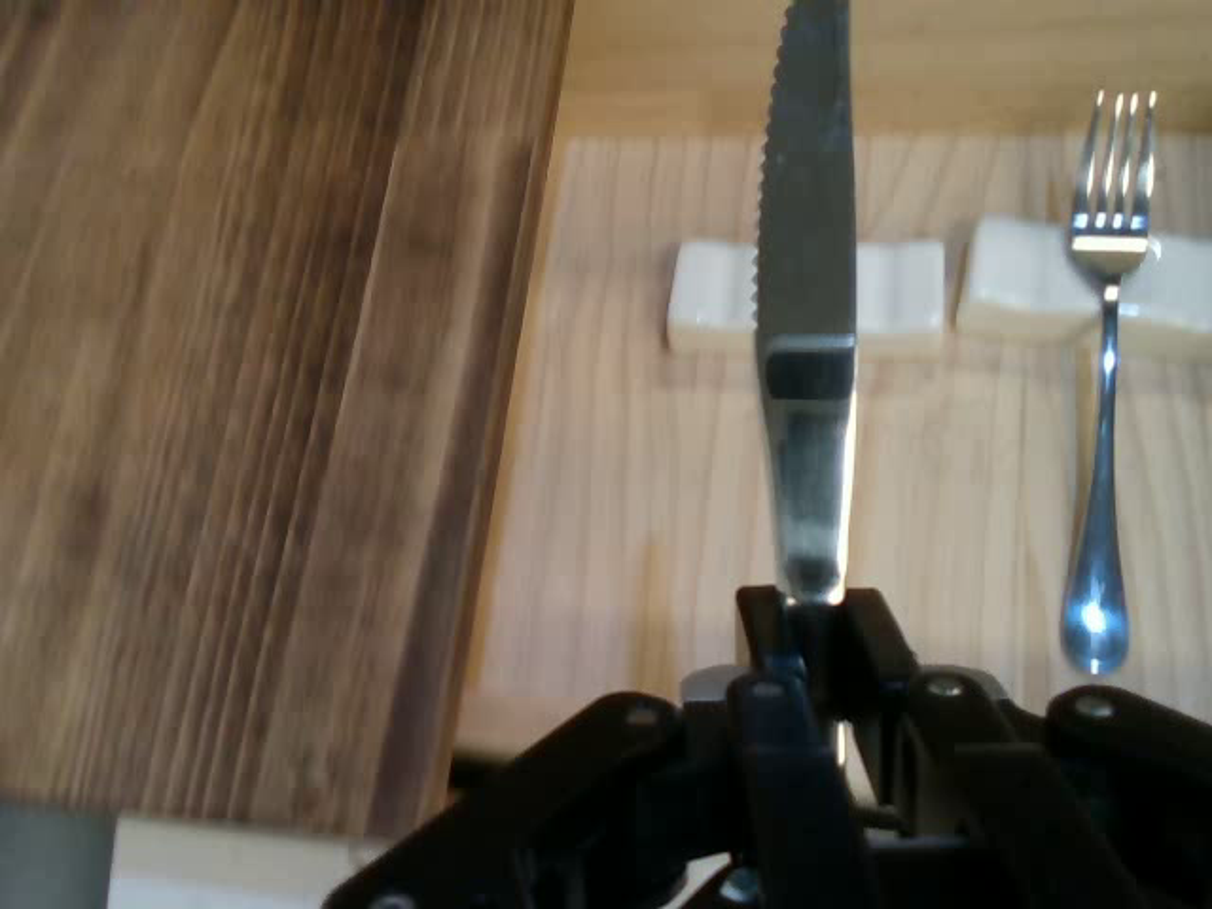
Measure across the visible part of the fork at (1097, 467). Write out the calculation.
Physical size ≈ 22.2 cm
Endpoints: (1086, 671), (1118, 96)
Apparent size = √((1118 - 1086)² + (671 - 96)²) = 576 px
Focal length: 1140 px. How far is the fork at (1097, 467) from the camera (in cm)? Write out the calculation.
Depth = focal length × physical size / apparent size = 1140 × 22.2 / 576 = 43.9 cm
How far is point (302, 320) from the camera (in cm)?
37.1
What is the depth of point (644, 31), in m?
0.45
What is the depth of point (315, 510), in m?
0.34
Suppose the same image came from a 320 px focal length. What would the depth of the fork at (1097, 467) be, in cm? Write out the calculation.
Depth = focal length × physical size / apparent size = 320 × 22.2 / 576 = 12.3 cm
